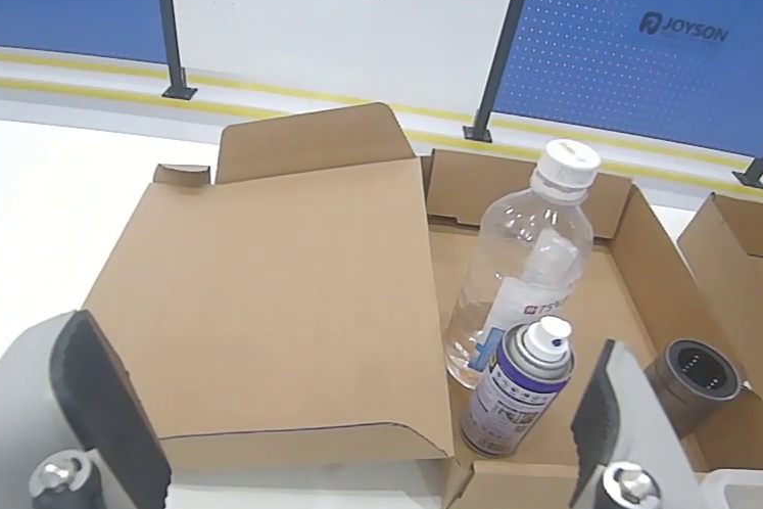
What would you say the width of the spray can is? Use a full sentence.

The span of the spray can from edge to edge is 4.1 centimetres.

